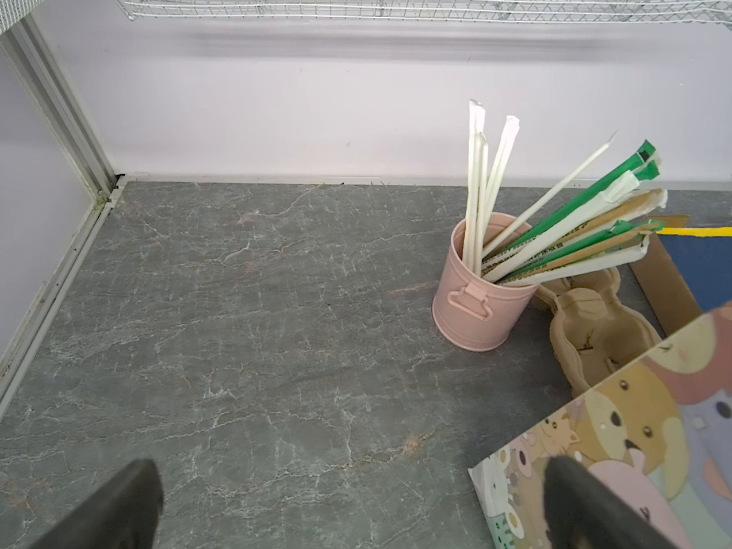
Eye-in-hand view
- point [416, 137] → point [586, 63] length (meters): 0.235
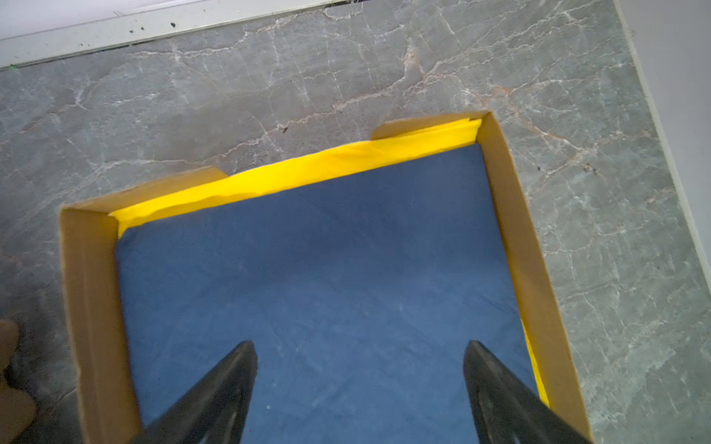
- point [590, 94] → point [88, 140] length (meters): 0.367
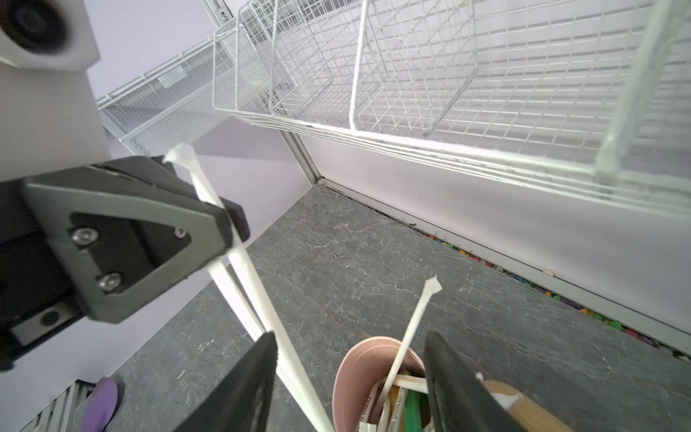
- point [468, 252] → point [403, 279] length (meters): 0.113
